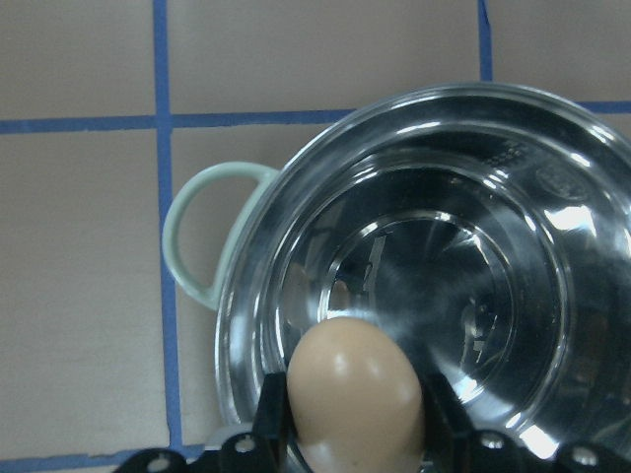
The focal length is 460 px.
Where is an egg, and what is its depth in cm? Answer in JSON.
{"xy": [353, 386], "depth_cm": 13.1}
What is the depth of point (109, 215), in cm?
33.1
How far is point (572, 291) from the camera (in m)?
0.278
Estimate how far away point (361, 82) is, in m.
0.345
